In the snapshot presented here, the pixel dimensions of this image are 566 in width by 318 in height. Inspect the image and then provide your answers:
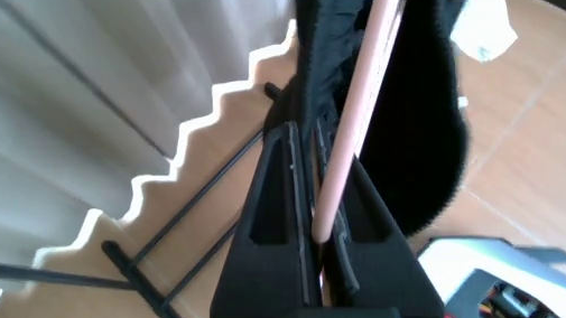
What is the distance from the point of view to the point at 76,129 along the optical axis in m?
0.915

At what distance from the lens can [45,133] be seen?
858 millimetres

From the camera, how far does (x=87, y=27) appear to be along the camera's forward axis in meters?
0.781

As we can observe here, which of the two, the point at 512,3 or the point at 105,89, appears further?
the point at 512,3

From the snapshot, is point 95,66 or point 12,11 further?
point 95,66

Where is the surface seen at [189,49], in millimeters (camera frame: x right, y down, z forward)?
(-277, -324, 1073)

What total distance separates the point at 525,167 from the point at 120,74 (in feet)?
4.011

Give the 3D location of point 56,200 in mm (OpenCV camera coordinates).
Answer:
(-652, 121, 1039)

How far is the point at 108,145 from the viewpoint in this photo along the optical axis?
1.030 m

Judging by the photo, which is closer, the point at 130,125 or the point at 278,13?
the point at 130,125

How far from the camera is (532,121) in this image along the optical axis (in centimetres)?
121.1

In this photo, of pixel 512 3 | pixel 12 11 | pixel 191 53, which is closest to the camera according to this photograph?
pixel 12 11

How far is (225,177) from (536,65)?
1.163 metres

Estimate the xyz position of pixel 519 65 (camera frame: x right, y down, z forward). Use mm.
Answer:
(840, -334, 1302)

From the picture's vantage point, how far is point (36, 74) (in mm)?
745

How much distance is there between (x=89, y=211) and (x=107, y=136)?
0.340m

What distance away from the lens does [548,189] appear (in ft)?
3.677

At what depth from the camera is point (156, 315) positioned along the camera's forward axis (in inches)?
43.23

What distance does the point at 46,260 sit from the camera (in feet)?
3.910

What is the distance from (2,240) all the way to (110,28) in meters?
0.665

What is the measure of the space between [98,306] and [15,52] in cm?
81.3

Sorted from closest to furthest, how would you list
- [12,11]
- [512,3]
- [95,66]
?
[12,11]
[95,66]
[512,3]
